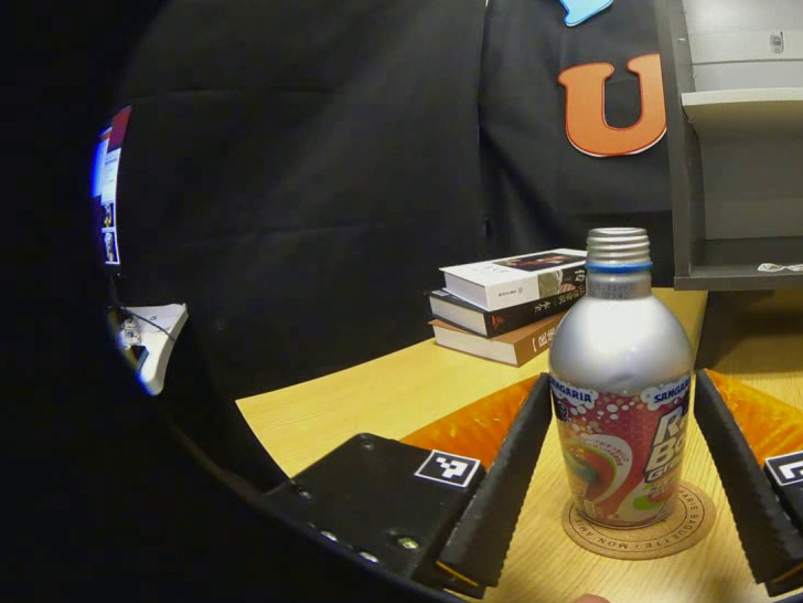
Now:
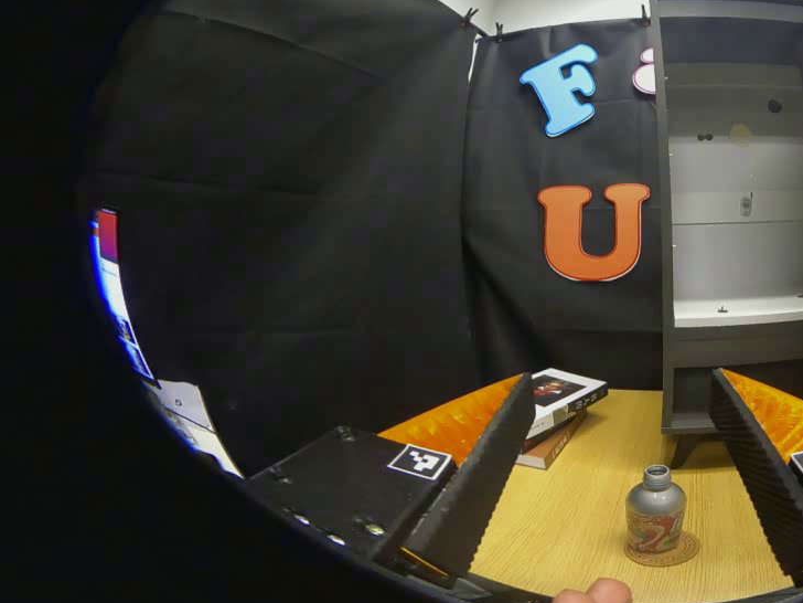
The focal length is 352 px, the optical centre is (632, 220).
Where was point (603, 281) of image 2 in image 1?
[630, 153]
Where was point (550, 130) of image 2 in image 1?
[570, 21]
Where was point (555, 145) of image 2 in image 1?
[574, 32]
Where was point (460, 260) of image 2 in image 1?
[479, 153]
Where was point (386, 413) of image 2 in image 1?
[384, 318]
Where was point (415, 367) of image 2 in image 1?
[421, 265]
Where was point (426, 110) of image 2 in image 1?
[442, 15]
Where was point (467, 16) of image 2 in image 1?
out of view
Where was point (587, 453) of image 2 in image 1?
hidden
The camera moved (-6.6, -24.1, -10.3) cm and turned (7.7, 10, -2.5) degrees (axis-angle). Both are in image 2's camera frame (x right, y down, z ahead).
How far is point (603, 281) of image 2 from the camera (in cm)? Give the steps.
Same point in image 1: (630, 153)
Lens distortion: too large to triangulate
Estimated depth: about 92.7 cm
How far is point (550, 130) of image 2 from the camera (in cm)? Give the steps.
Same point in image 1: (570, 21)
Lens distortion: too large to triangulate
Estimated depth: about 100.7 cm
